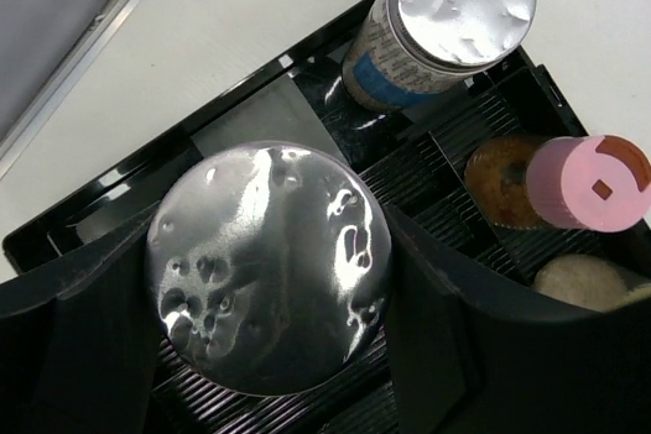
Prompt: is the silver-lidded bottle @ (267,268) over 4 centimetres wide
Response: yes

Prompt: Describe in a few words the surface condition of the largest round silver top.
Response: Shiny and dented

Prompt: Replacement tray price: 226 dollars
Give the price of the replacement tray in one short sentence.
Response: The replacement tray costs 226 dollars.

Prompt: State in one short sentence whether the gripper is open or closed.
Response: The gripper is closed around a round, silver-topped object.

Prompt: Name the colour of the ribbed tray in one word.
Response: Black

